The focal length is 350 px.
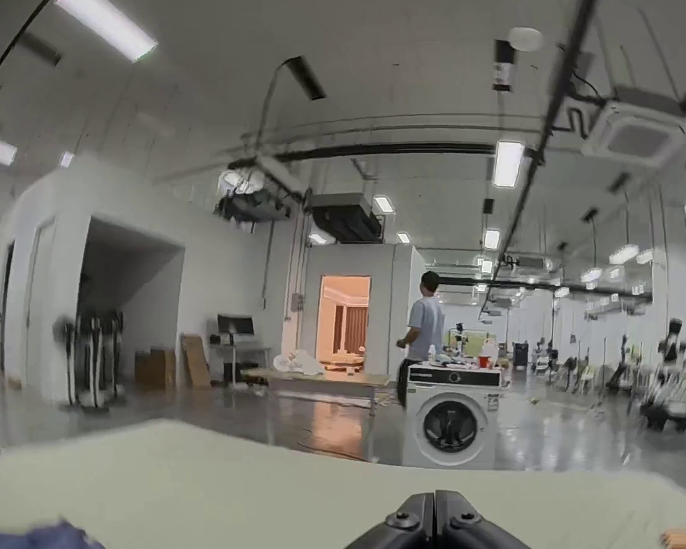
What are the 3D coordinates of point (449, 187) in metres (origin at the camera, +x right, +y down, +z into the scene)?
(2.802, -2.479, 9.301)

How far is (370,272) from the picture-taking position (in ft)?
25.11

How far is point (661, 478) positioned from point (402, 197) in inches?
383.96

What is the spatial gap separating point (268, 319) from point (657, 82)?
27.554 feet

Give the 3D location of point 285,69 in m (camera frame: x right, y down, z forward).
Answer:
(-1.196, -3.577, 5.650)

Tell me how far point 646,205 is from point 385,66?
21.681ft

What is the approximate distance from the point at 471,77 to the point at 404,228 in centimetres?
525.9

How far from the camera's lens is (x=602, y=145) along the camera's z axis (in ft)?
9.99

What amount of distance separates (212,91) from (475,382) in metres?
6.96

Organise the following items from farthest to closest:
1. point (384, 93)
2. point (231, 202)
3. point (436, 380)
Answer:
1. point (231, 202)
2. point (384, 93)
3. point (436, 380)

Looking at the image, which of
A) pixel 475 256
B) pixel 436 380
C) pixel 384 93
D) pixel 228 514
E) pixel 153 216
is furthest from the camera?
pixel 475 256

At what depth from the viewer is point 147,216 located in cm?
511.2

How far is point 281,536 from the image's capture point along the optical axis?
586mm

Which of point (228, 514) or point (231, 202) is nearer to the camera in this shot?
point (228, 514)

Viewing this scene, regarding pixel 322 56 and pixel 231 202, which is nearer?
pixel 322 56

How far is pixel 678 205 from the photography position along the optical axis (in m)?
4.99

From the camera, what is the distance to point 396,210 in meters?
10.02

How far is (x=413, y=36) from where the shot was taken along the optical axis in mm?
4578

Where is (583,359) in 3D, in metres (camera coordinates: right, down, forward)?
(5.690, 1.896, 6.843)

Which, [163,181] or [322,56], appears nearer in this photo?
[322,56]

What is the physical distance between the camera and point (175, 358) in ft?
18.00

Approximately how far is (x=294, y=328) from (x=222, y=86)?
516.7cm

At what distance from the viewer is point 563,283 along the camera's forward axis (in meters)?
7.61
